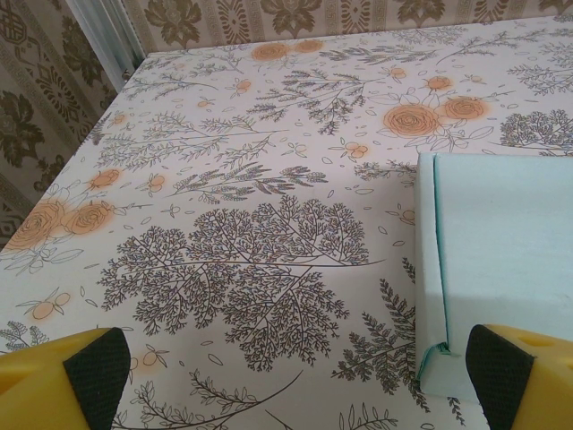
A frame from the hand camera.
[request] How far does the TCP still need to travel forward to reach the level of the teal box @ x=501, y=260?
[reply] The teal box @ x=501, y=260: 42 millimeters.
[request] State whether the teal box @ x=501, y=260 appears left or right of the gripper.
[reply] Going by the photo, right.
